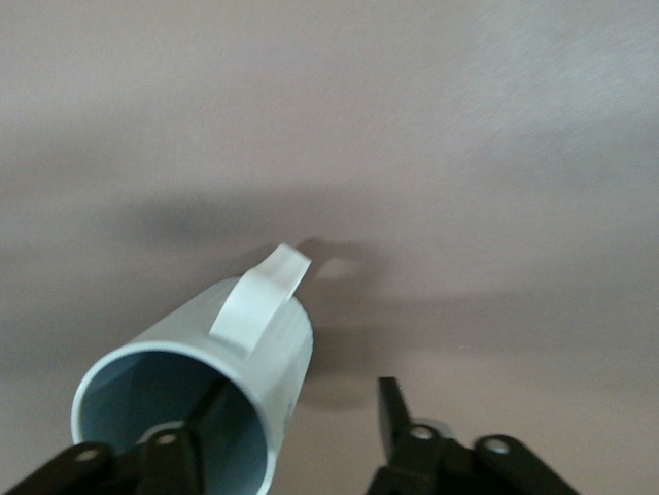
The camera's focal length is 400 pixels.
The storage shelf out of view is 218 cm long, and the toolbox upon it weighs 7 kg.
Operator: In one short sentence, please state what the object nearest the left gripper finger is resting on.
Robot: The mug is lying on a plain, pale surface.
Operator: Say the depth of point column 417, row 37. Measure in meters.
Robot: 0.199 meters, roughly.
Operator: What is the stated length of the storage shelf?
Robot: 218 cm
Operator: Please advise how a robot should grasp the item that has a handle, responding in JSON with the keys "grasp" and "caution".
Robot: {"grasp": "Close one finger inside the opening and the other outside, pinching the wall near the rim.", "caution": "Use gentle force, as the item lies on its side and may roll."}
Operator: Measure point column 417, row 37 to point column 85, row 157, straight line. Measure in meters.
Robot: My estimate is 0.191 meters.
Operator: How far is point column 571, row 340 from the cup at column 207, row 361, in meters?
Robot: 0.199 meters or so.
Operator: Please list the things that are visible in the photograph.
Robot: Mug, two black gripper fingers, plain surface
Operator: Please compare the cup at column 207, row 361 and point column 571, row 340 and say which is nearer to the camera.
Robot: Pretty sure it's the cup at column 207, row 361.
